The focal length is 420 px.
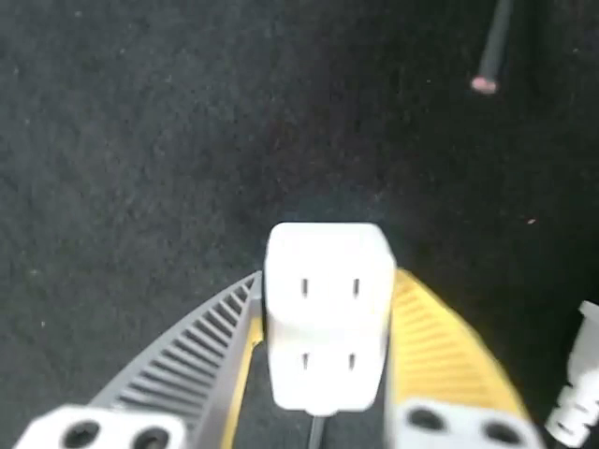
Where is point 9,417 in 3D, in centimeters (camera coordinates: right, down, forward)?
(-11.9, 8.0, 17.4)

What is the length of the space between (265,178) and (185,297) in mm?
54

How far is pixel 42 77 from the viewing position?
158 mm

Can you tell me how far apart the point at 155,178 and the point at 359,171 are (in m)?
0.074

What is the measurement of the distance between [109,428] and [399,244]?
0.334 feet

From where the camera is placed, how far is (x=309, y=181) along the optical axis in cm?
14.6

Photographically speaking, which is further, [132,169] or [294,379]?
[132,169]

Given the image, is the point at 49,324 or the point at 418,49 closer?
the point at 418,49

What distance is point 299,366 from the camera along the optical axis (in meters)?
0.118

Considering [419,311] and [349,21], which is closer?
[419,311]

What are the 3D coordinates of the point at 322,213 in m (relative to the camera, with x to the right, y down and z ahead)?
(0.009, -0.003, 0.147)

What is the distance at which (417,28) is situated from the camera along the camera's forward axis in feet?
0.442

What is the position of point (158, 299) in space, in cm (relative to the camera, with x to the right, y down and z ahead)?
(-5.2, 2.9, 15.9)

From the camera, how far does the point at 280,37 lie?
0.143m

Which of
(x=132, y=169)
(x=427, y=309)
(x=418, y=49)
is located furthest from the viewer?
(x=132, y=169)

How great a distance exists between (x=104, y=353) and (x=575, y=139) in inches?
7.13

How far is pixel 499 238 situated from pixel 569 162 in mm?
31

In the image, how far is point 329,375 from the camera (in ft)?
0.389

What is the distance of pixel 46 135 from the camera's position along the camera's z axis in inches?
6.30

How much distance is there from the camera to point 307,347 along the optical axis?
0.116 m

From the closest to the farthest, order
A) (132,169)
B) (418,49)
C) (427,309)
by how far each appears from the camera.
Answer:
(427,309) < (418,49) < (132,169)

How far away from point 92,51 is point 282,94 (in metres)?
0.072

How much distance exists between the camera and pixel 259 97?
0.479 ft
